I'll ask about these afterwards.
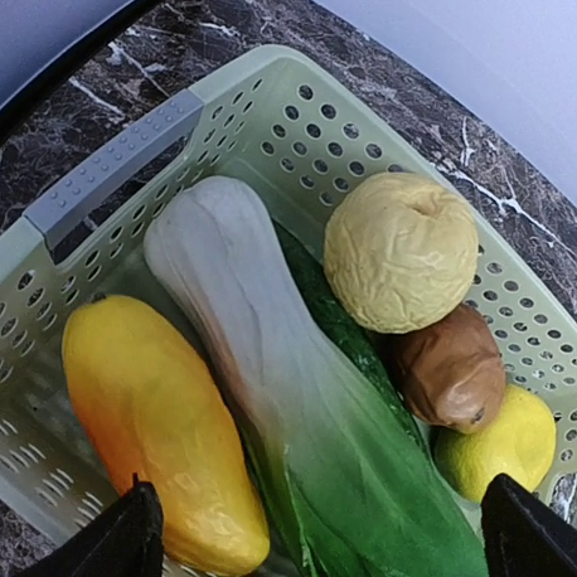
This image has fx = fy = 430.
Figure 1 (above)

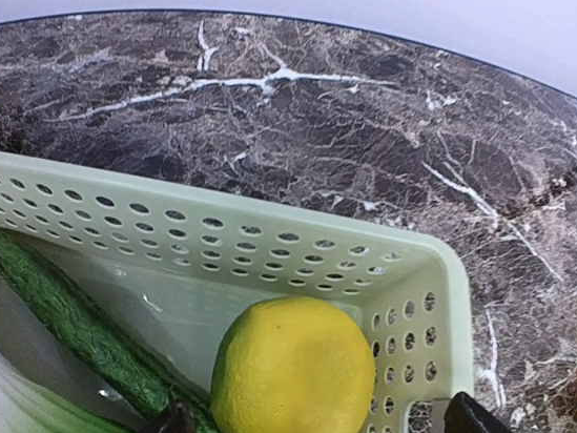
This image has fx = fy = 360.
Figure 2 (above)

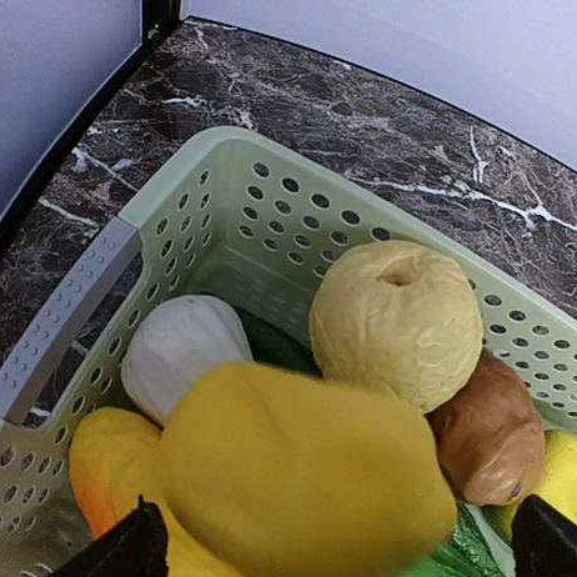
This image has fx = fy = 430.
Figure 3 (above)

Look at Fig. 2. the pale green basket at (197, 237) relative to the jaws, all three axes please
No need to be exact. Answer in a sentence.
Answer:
The move is 5 cm to the left, 2 cm up and 7 cm forward.
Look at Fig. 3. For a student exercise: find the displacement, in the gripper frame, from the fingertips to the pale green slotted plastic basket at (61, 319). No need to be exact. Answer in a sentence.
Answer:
Travel 9 cm to the left, 3 cm up and 4 cm forward.
